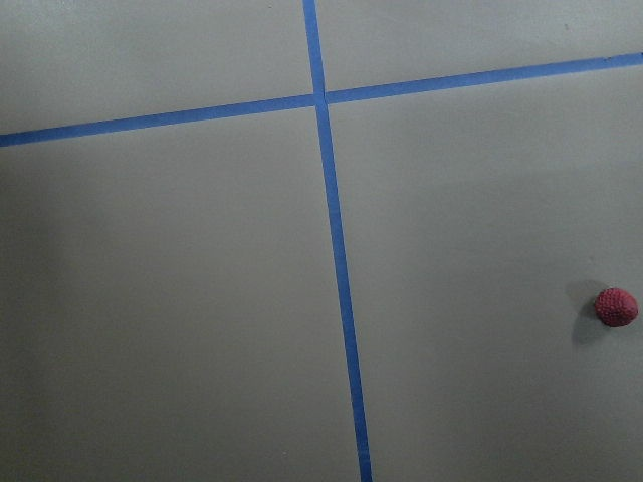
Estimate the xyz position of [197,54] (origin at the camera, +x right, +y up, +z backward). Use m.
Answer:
(-0.102, 0.156, -0.384)

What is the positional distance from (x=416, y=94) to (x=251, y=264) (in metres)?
0.20

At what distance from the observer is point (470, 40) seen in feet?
1.25

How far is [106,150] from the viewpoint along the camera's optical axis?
388 millimetres

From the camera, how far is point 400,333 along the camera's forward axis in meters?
0.39

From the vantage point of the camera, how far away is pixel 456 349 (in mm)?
391

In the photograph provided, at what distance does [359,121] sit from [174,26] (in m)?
0.17

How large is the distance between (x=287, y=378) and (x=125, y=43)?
0.31 meters

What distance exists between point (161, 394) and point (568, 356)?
343 millimetres

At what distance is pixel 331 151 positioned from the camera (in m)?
0.39

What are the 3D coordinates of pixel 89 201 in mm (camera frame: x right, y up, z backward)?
(-194, 35, -390)

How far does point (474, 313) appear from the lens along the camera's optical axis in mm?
389

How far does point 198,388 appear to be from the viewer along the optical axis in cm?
39.5

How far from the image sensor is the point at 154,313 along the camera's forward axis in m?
0.39

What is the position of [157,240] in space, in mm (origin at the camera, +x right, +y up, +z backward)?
(-138, 3, -391)

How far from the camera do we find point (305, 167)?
38.6 centimetres

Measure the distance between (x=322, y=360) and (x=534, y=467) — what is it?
20.2 cm

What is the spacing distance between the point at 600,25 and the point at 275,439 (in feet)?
1.43
